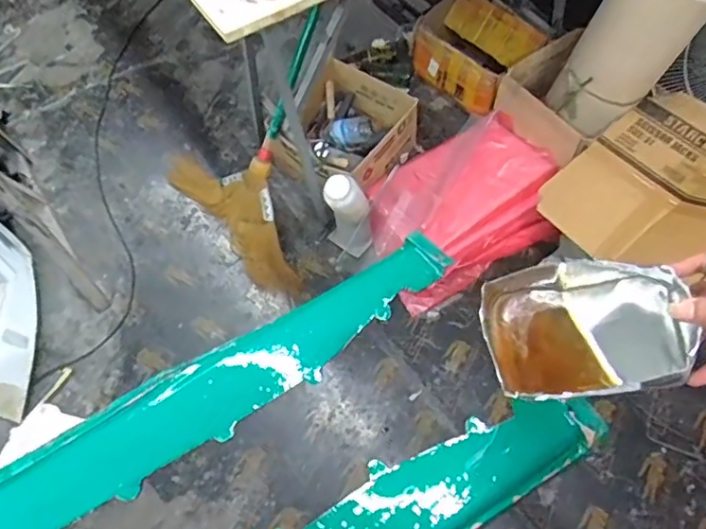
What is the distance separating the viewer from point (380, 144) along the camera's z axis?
1.684m

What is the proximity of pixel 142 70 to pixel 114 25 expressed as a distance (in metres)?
0.291

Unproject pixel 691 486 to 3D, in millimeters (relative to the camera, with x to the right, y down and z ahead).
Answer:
(838, 550, 1367)

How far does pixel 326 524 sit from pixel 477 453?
19.3 centimetres

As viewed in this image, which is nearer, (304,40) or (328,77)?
(304,40)

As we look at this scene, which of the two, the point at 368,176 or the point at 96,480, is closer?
the point at 96,480

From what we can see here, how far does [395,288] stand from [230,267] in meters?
0.961

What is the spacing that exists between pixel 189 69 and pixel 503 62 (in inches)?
44.35

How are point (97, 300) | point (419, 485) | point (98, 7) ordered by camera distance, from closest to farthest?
1. point (419, 485)
2. point (97, 300)
3. point (98, 7)

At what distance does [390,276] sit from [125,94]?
1.632 m

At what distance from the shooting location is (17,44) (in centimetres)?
216.9

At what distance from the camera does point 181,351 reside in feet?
5.088

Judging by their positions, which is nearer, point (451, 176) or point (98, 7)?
point (451, 176)

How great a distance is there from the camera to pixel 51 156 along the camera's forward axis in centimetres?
190.7

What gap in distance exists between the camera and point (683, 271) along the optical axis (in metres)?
0.506

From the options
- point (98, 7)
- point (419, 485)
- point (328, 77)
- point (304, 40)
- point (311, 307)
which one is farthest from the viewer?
point (98, 7)

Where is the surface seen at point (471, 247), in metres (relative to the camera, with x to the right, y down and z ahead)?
(0.354, -0.051, 1.648)

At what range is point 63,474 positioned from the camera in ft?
2.229

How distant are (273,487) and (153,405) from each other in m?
0.769

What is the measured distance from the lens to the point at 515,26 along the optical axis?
1835 mm

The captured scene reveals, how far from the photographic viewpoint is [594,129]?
65.41 inches

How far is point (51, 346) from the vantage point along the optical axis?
1567 millimetres

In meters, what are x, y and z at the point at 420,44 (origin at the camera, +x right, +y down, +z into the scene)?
(0.237, -0.766, 1.924)
